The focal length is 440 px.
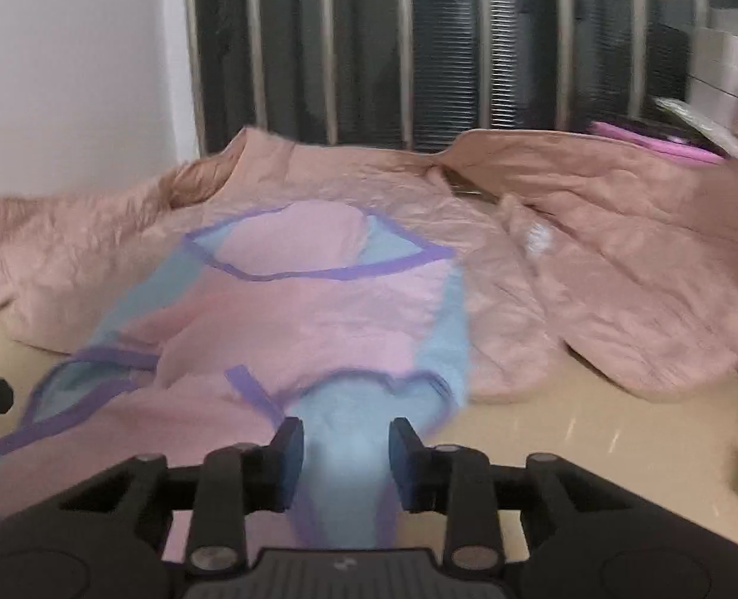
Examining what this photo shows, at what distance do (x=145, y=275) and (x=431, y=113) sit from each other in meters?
0.597

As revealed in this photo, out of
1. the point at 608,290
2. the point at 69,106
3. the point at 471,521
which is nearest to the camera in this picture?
the point at 471,521

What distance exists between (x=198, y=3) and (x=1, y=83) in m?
0.429

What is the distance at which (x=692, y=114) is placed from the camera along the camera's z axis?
486 mm

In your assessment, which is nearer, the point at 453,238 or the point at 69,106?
the point at 453,238

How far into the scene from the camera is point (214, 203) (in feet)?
2.043

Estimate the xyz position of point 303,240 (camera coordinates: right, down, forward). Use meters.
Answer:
(-0.070, -0.064, 0.475)

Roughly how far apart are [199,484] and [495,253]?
0.402 metres

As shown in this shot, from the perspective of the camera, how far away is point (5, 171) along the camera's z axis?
0.478m

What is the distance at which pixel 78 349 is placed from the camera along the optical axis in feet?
0.964

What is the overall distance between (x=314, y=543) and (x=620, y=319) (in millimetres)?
288

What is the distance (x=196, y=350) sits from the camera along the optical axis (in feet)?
0.979

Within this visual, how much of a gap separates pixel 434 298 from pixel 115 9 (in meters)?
0.817

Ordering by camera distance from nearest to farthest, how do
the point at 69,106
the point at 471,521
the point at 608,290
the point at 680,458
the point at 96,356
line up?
the point at 471,521 < the point at 680,458 < the point at 96,356 < the point at 608,290 < the point at 69,106

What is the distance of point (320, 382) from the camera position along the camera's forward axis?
26.3 cm

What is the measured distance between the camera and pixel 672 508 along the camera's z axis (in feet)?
0.572

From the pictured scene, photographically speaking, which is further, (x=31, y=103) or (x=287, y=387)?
(x=31, y=103)

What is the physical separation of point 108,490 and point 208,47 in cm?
93.5

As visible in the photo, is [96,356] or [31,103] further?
[31,103]

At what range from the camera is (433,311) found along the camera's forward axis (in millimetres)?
340

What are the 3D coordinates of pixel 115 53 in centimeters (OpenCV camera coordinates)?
(-47.6, -48.2, 65.7)

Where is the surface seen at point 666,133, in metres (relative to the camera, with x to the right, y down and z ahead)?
(0.397, -0.225, 0.465)

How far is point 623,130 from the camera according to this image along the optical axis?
1.735 feet
